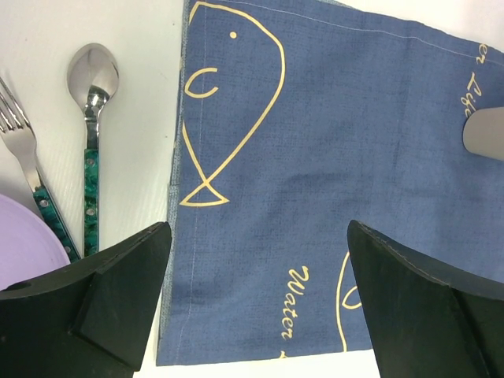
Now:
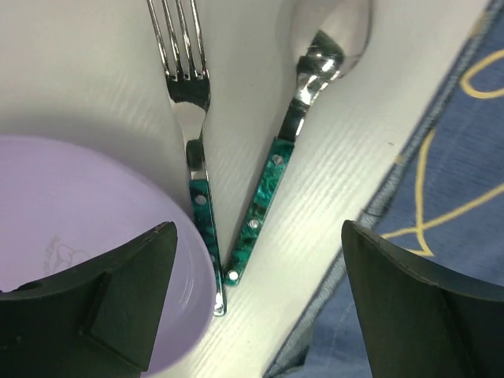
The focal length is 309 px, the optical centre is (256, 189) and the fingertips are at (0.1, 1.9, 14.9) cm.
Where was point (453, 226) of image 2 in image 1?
[226, 175]
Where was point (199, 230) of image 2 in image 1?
[50, 226]
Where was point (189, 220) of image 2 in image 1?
[40, 220]
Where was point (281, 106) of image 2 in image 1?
[83, 131]
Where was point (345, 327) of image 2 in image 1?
[197, 279]
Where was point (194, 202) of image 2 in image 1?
[40, 206]
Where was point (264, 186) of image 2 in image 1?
[88, 182]
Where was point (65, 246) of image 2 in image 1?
out of view
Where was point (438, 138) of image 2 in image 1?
[188, 124]
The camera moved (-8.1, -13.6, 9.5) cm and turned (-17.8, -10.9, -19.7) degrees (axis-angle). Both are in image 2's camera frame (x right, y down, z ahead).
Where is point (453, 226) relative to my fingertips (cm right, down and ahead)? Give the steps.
Match in image 1: (226, 175)
Lens distortion: small
Corrected for the turn = (226, 175) rotated by (17.8, 10.9, 19.7) degrees = (309, 76)
Shift in y = 76 - 226 = -150 px
Pixels from centre = 76 - 189 = -113 px
Depth = (focal length * move down - pixels from centre * move ahead) / shift = (309 * (-13.6) - (-113) * 9.5) / (-150) = (-4202.4 - (-1073.5)) / (-150) = -3128.9 / (-150) = 20.9 cm
Right of the camera ≈ 13.5 cm
Down from the camera ≈ 2.5 cm
Offset = (right, down, depth) - fingertips = (13.5, 2.5, 20.9) - (0.1, 1.9, 14.9) = (13.4, 0.6, 6.0) cm
Is that point where the fingertips would close? no
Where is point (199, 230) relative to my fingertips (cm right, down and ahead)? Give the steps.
Match in image 1: (50, 226)
Lens distortion: small
Corrected for the turn = (50, 226) rotated by (17.8, 10.9, 19.7) degrees = (134, 73)
Shift in y = 73 - 230 = -157 px
Pixels from centre = 73 - 189 = -116 px
Depth = (focal length * move down - pixels from centre * move ahead) / shift = (309 * (-13.6) - (-116) * 9.5) / (-157) = (-4202.4 - (-1102)) / (-157) = -3100.4 / (-157) = 19.7 cm
Right of the camera = (x - centre x) * depth / focal length = (199 - 256) * 19.7 / 309 = -3.6 cm
Down from the camera = (y - centre y) * depth / focal length = (230 - 189) * 19.7 / 309 = 2.6 cm
Offset = (right, down, depth) - fingertips = (-3.6, 2.6, 19.7) - (0.1, 1.9, 14.9) = (-3.7, 0.7, 4.8) cm
Is that point where the fingertips would close? no
